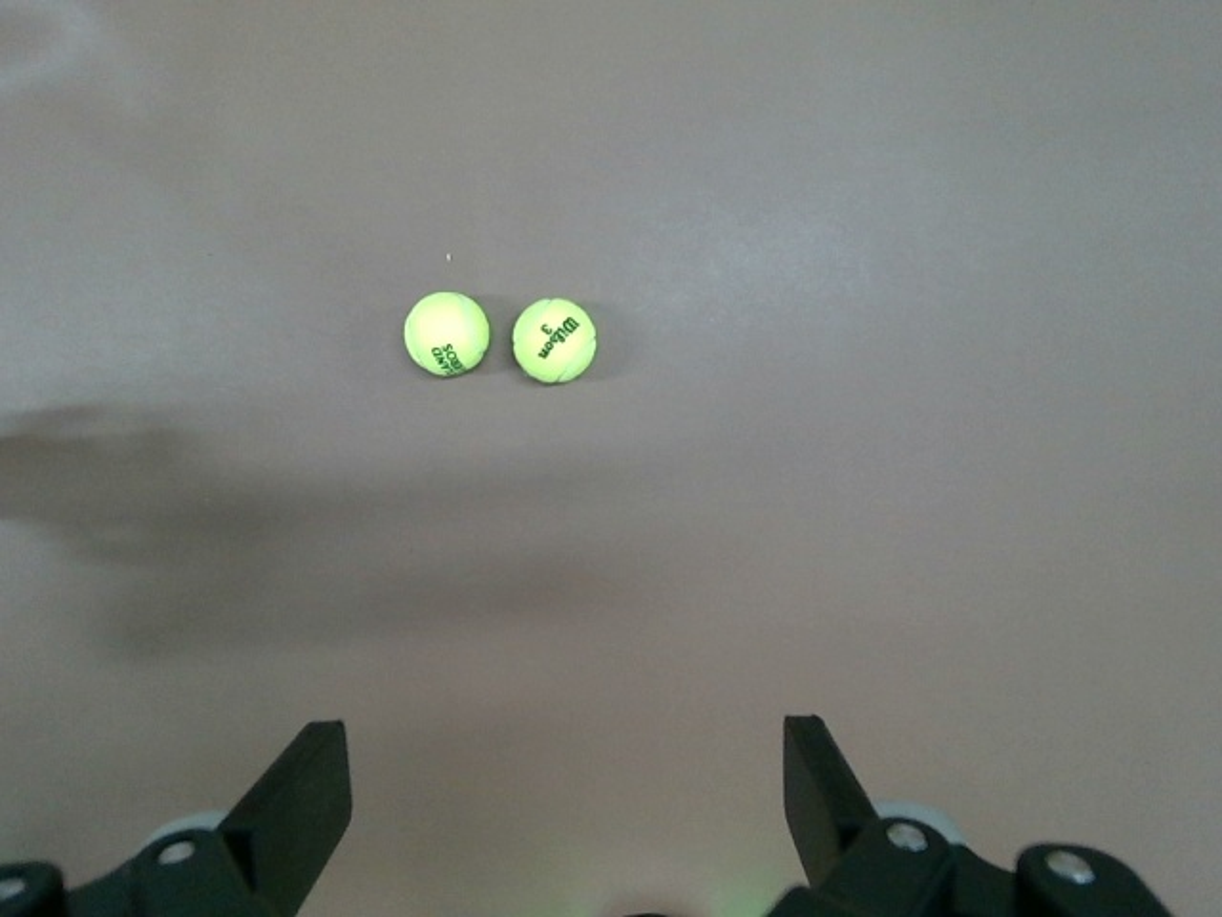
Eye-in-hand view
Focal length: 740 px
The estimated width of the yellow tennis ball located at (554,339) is 0.065 m.
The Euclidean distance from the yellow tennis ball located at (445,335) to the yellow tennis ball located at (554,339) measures 0.086 m.
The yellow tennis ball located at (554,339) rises 0.060 m from the floor.
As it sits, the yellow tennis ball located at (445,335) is 0.062 m tall.
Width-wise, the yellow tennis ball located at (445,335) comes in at 0.070 m.
